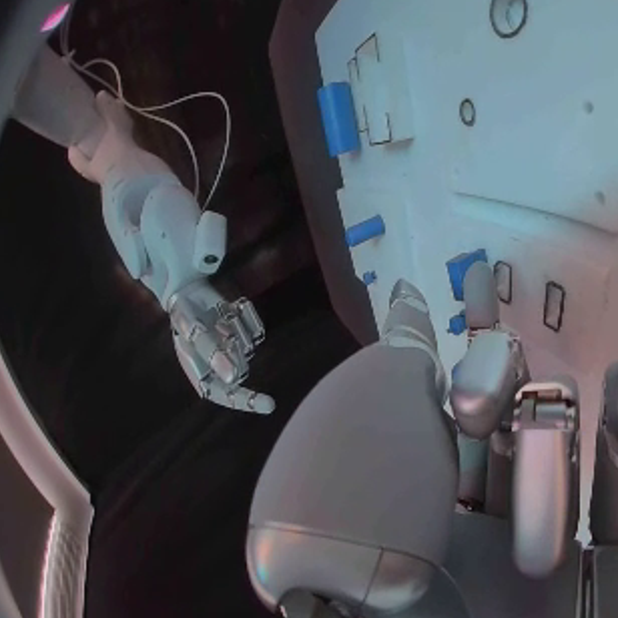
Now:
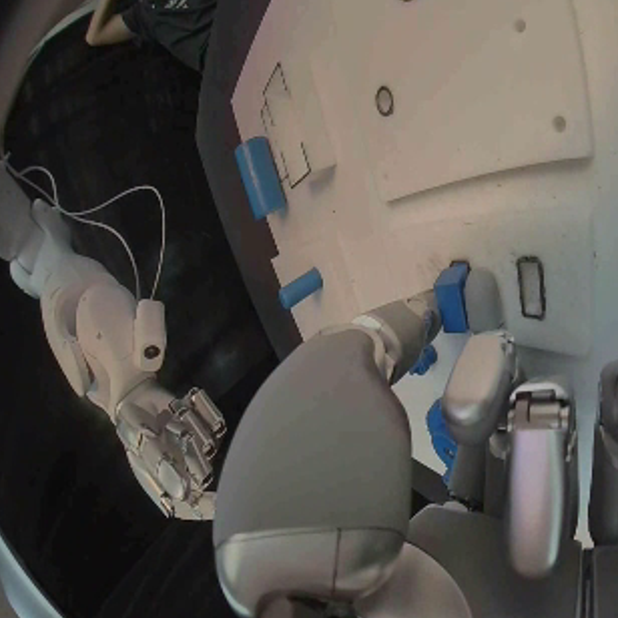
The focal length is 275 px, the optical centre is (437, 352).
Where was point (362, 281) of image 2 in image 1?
[419, 242]
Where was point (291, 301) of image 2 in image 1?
[353, 242]
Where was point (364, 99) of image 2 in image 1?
[449, 101]
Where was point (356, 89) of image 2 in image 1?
[443, 88]
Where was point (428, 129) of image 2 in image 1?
[499, 153]
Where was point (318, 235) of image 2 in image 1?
[385, 188]
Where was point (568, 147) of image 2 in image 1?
[603, 218]
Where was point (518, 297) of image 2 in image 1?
[542, 309]
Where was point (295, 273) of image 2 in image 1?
[361, 217]
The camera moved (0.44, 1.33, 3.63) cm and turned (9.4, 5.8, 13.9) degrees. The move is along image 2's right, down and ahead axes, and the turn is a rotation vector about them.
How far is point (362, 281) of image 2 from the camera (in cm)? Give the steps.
Same point in image 1: (419, 242)
Lens distortion: too large to triangulate
Depth by eye ~ 20.5 cm
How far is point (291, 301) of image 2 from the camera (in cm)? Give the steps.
Same point in image 1: (353, 242)
Lens distortion: too large to triangulate
Depth by eye ~ 20.4 cm
